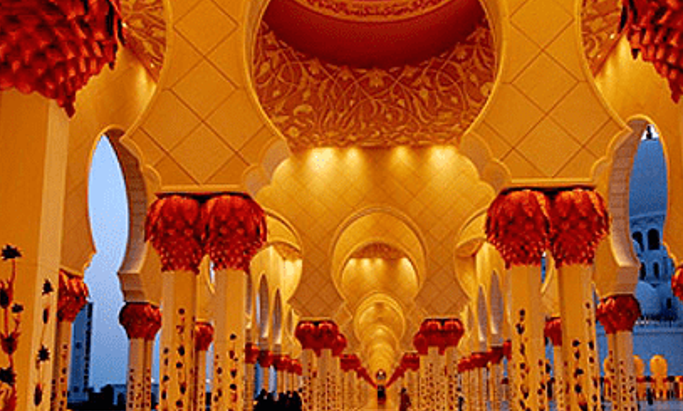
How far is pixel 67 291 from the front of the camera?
27.9 feet

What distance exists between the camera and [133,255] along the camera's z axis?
1116cm

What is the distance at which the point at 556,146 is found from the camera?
5.31 m

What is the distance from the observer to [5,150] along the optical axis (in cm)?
243

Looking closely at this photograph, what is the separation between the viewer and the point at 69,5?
8.21 feet

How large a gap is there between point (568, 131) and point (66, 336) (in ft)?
24.8

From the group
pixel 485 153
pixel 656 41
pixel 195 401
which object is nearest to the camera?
pixel 656 41

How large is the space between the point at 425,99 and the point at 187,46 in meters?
5.69

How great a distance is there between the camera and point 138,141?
5.56 meters

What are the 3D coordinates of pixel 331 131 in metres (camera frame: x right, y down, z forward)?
(-0.14, -1.17, 10.93)

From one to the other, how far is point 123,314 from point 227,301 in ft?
21.9

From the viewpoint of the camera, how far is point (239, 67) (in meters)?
5.43

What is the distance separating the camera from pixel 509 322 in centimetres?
568

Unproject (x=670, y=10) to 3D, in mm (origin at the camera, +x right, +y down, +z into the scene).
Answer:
(1167, -682, 2359)

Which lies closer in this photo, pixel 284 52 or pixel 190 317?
pixel 190 317

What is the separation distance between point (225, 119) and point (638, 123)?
543 centimetres

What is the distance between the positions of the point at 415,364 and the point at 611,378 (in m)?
10.2

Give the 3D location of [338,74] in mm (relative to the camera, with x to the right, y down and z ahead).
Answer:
(-30, -1995, 10542)

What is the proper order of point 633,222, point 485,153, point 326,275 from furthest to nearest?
1. point 633,222
2. point 326,275
3. point 485,153

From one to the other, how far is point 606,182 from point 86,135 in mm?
6944

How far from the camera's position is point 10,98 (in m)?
2.49

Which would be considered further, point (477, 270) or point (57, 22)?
point (477, 270)

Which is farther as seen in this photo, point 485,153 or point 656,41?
point 485,153
